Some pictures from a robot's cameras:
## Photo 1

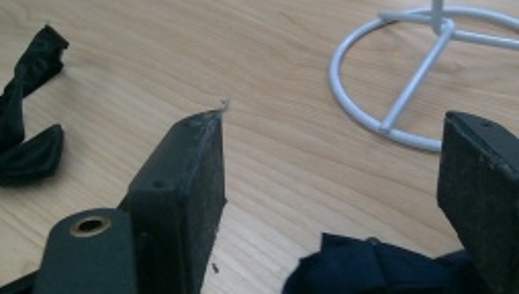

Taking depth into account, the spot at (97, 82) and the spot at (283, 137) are 14.0 centimetres apart.
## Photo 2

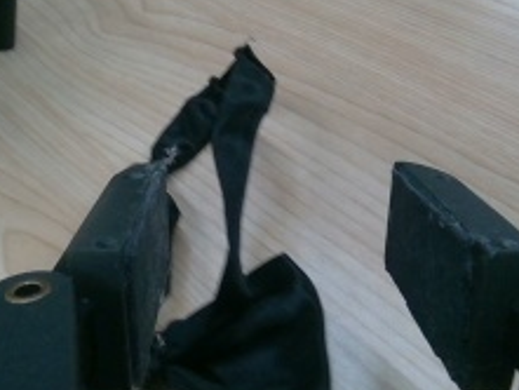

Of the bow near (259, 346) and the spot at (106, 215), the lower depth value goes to the spot at (106, 215).
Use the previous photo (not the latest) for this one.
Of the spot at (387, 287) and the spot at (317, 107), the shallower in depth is the spot at (387, 287).
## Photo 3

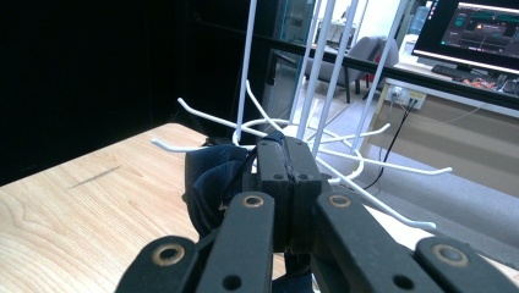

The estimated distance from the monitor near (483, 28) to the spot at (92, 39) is 182.7 centimetres.
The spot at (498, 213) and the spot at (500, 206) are 11.9 centimetres apart.
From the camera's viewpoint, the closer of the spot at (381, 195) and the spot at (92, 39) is the spot at (92, 39).
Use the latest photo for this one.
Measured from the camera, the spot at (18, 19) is 85.3 centimetres away.
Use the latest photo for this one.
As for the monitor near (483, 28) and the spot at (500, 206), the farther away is the spot at (500, 206).
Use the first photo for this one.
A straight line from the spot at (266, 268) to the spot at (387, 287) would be 5.2 centimetres long.
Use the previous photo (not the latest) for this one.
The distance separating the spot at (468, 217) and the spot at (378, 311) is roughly 6.7 centimetres.
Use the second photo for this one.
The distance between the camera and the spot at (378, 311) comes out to 14.1 centimetres.
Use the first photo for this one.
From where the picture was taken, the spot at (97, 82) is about 29.7 centimetres away.
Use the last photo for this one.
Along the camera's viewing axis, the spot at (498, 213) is 165.0 centimetres out.
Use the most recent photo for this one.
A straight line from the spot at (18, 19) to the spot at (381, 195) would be 187.5 centimetres long.
